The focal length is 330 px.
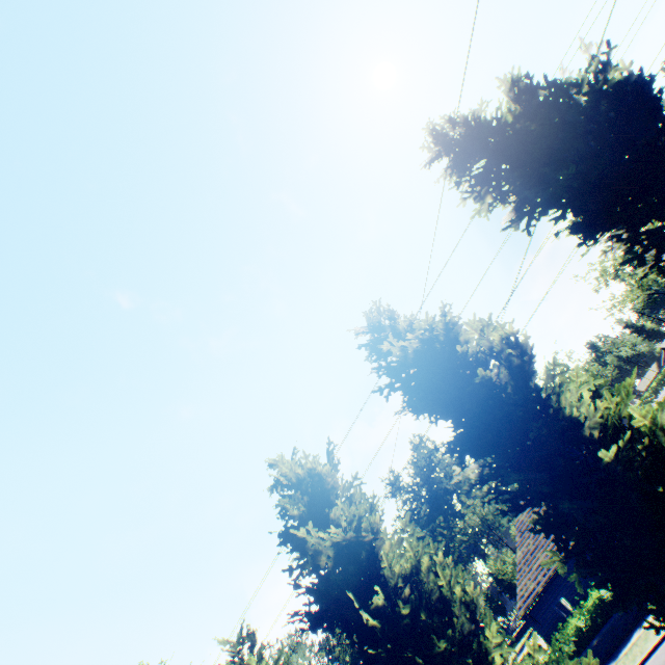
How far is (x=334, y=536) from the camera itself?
28.7 feet

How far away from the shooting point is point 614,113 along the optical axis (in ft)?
19.9

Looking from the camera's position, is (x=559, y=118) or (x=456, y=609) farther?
(x=456, y=609)

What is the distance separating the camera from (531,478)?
5.77 meters

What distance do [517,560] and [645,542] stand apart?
25416mm

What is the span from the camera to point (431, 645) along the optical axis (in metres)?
6.57

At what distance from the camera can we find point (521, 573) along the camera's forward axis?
77.8 ft

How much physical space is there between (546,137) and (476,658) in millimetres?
10807

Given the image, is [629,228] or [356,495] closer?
[629,228]

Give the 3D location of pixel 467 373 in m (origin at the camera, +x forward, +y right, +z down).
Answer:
(7.92, 3.20, 0.98)

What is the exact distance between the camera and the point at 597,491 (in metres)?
5.69

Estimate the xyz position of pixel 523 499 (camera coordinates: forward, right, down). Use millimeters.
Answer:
(6633, 3804, 3327)

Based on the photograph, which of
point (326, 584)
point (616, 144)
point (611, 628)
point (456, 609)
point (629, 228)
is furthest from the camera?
point (611, 628)

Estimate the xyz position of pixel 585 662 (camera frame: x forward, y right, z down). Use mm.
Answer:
(6293, 4789, 6244)

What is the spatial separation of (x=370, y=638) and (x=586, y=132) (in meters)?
11.7

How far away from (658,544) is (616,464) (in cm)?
133

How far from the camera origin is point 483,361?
7.32 metres

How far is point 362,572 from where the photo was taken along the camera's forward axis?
823 cm

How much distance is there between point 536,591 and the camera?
21.9 m

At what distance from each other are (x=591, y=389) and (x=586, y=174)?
13.5 ft

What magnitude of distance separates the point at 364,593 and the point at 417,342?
618cm

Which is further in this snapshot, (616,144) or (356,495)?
(356,495)

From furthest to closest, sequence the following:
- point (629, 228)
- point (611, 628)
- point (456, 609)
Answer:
point (611, 628) > point (456, 609) > point (629, 228)
